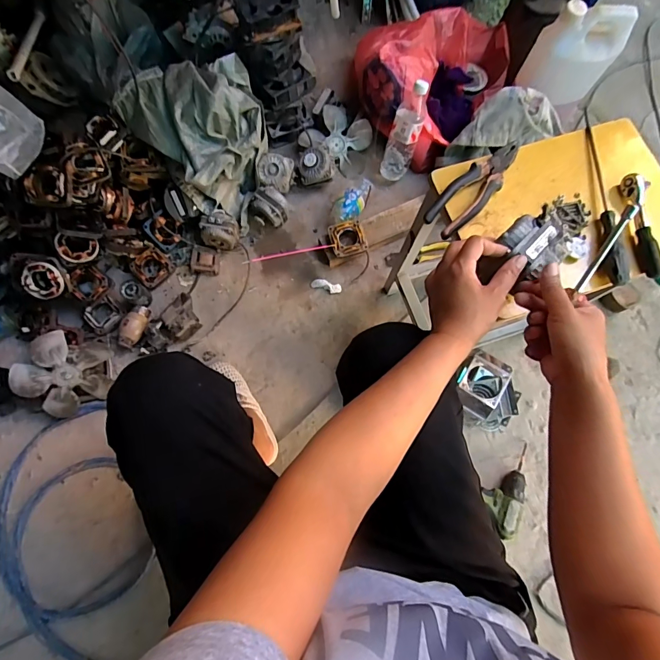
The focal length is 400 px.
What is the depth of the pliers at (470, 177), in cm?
54.5
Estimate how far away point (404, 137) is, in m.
0.926
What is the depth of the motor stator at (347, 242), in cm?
93.4
